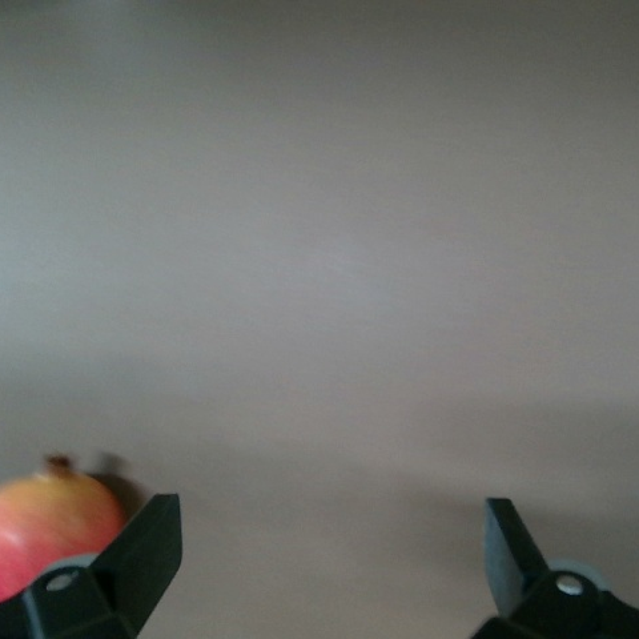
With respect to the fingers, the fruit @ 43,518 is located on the left.
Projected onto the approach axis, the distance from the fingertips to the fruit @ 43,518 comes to 0.10 m.
